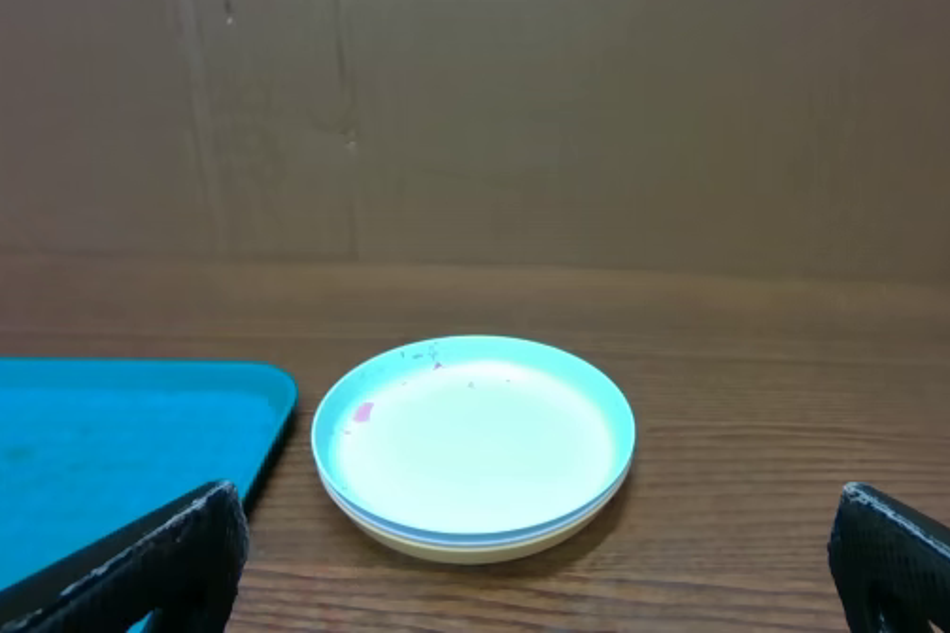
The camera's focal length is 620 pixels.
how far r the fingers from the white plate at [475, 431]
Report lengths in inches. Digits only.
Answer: 12
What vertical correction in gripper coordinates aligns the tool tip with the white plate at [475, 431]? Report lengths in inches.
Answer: 7 down
